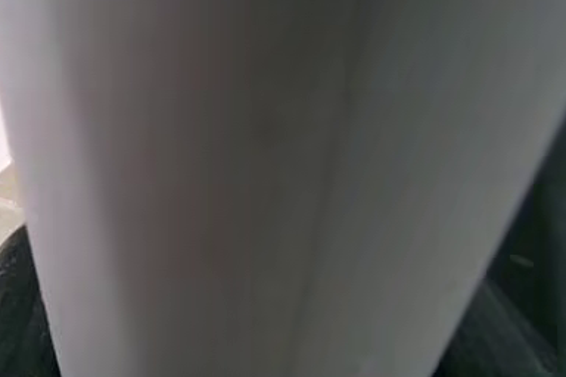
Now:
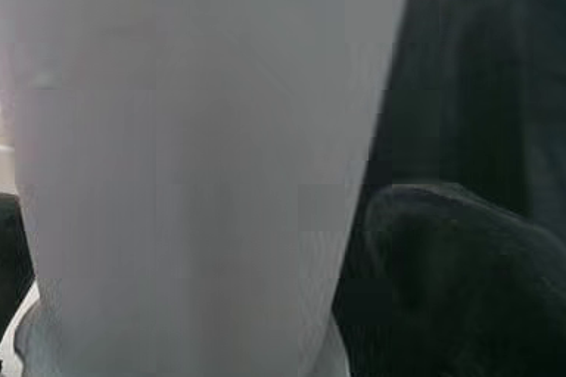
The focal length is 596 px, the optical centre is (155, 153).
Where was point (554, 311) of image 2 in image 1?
on the gripper
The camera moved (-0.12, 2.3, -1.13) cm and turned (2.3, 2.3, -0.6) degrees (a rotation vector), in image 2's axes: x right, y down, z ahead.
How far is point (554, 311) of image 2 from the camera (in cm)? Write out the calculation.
In image 1: it moves with the camera, so can't triangulate
Depth by eye ≈ 6.2 cm
